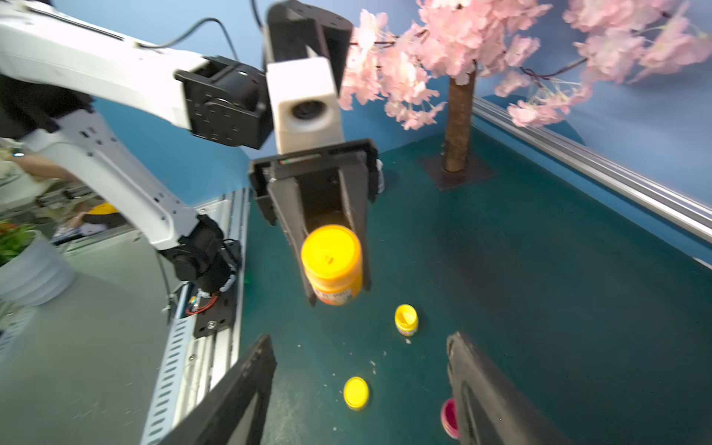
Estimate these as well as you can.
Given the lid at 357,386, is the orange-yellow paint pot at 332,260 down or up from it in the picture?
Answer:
up
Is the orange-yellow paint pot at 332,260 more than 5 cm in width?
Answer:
no
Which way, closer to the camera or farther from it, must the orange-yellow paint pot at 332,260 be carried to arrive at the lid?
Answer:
farther
